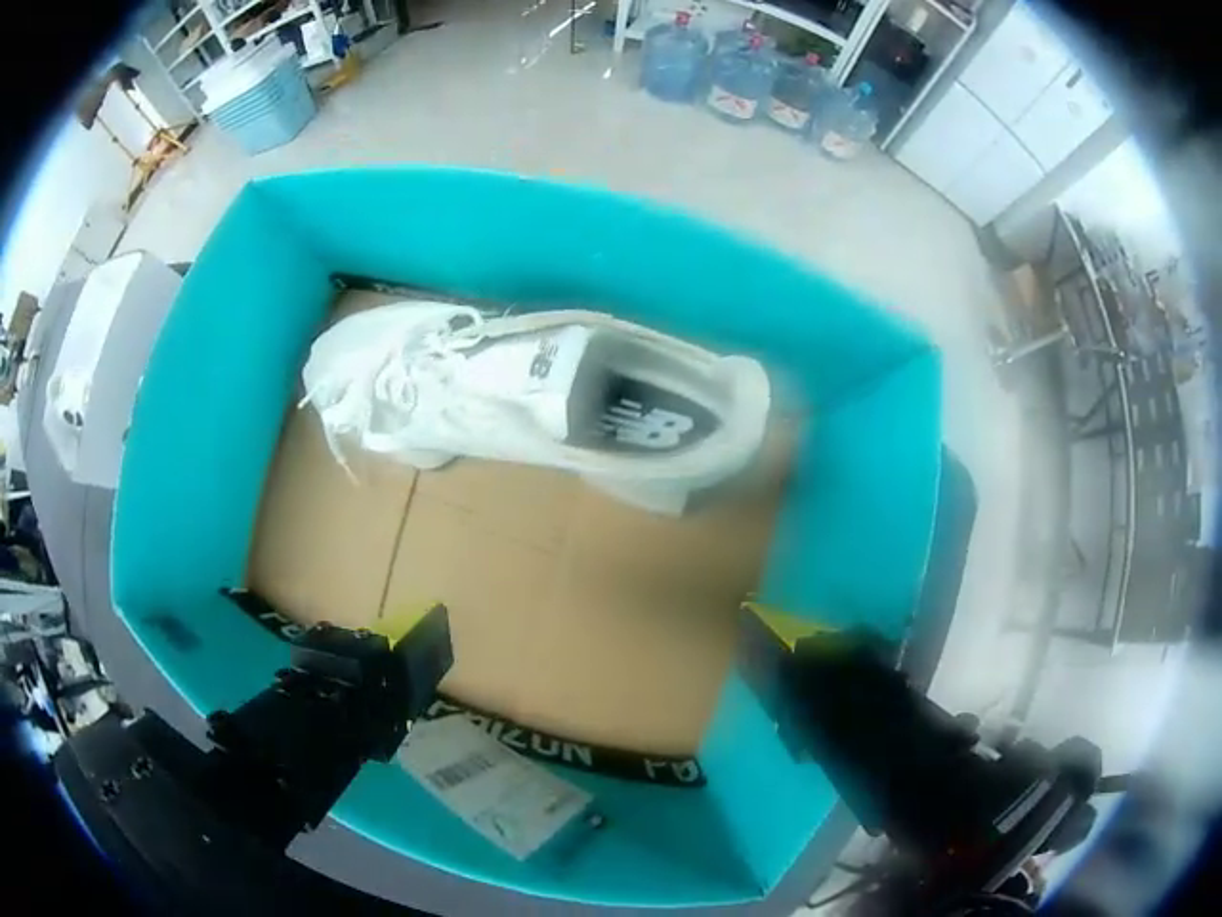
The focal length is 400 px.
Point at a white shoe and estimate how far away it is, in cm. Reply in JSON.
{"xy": [575, 405], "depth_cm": 17.4}
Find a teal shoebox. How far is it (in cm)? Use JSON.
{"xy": [455, 230], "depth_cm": 17.9}
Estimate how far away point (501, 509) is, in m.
0.262
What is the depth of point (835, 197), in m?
0.317
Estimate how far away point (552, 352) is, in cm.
16.9
